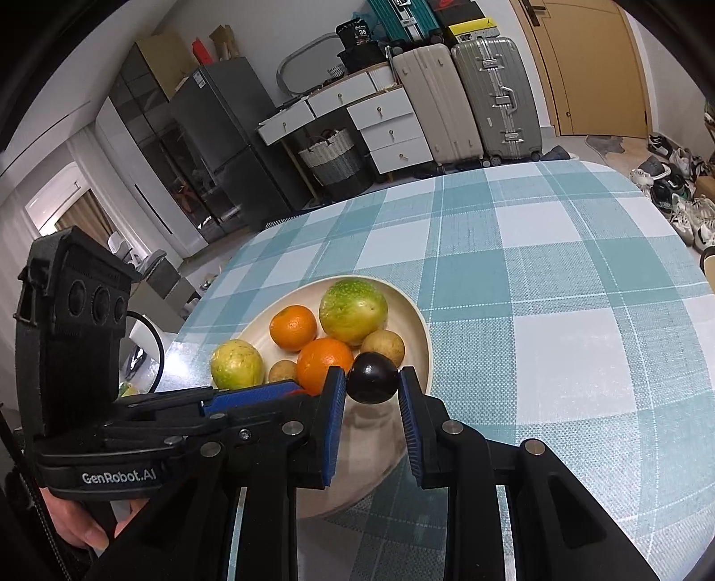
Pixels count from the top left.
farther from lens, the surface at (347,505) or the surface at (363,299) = surface at (363,299)
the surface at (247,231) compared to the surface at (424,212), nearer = surface at (424,212)
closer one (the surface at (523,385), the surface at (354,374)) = surface at (354,374)
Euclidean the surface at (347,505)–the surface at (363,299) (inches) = 6
